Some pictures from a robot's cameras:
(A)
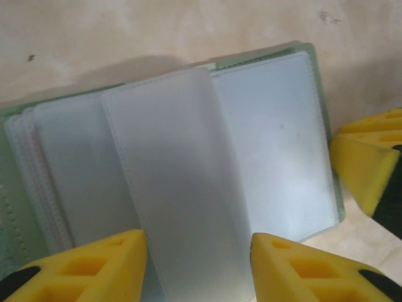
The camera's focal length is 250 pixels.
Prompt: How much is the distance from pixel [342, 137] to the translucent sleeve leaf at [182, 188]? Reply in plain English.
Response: distance from pixel [342, 137] to the translucent sleeve leaf at [182, 188] is roughly 0.087 m

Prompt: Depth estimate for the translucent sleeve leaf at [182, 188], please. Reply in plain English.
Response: In this image, the depth of the translucent sleeve leaf at [182, 188] is roughly 0.101 m.

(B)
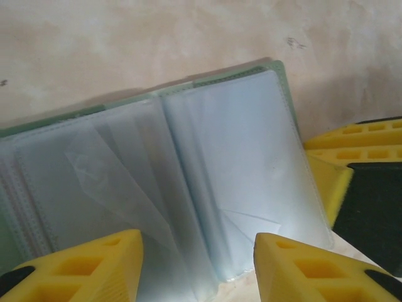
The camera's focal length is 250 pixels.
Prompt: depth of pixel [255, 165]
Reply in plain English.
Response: Along the camera's viewing axis, pixel [255, 165] is 0.130 m out.

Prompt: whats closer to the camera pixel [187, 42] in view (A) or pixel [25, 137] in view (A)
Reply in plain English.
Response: For pixel [187, 42] in view (A) versus pixel [25, 137] in view (A), closer to the camera is pixel [25, 137] in view (A).

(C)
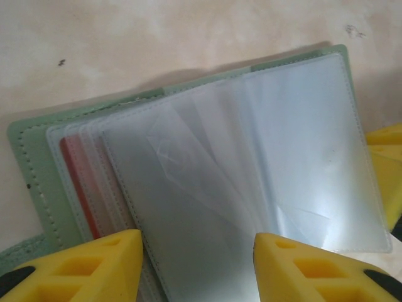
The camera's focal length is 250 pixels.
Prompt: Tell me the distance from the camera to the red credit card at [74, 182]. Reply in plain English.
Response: The range from the camera to the red credit card at [74, 182] is 0.091 m.

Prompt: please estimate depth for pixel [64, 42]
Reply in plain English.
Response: Measured from the camera, pixel [64, 42] is 0.092 m away.

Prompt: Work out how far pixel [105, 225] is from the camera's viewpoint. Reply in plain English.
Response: From the viewpoint of this photo, pixel [105, 225] is 0.093 m away.

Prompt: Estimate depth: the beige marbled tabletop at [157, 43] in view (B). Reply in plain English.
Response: The depth of the beige marbled tabletop at [157, 43] in view (B) is 0.118 m.

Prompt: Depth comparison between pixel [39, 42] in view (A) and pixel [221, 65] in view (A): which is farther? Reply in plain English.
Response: When pixel [39, 42] in view (A) and pixel [221, 65] in view (A) are compared by camera distance, the farther is pixel [221, 65] in view (A).

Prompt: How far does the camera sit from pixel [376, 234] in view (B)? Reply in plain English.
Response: The depth of pixel [376, 234] in view (B) is 0.110 m.

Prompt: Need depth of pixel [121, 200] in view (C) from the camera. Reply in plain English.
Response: Pixel [121, 200] in view (C) appears at a camera distance of 0.094 m.

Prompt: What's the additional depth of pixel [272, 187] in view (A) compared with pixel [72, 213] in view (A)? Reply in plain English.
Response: Pixel [272, 187] in view (A) is farther from the camera than pixel [72, 213] in view (A) by 0.028 m.

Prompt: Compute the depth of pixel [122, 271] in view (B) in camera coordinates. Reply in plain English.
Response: The camera is separated from pixel [122, 271] in view (B) by 0.073 m.

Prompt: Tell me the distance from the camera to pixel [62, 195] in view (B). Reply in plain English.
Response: Measured from the camera, pixel [62, 195] in view (B) is 0.096 m away.

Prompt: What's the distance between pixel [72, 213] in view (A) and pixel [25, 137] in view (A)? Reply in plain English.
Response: In the real scene, pixel [72, 213] in view (A) and pixel [25, 137] in view (A) are separated by 0.034 m, point to point.

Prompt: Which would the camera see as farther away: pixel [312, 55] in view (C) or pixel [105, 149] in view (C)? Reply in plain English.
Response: Of pixel [312, 55] in view (C) and pixel [105, 149] in view (C), the more remote from the camera is pixel [312, 55] in view (C).

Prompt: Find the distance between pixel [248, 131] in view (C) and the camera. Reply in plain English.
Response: Pixel [248, 131] in view (C) has a depth from the camera of 0.105 m.

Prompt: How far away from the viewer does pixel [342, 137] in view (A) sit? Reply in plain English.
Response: The distance between the camera and pixel [342, 137] in view (A) comes out to 0.126 m.

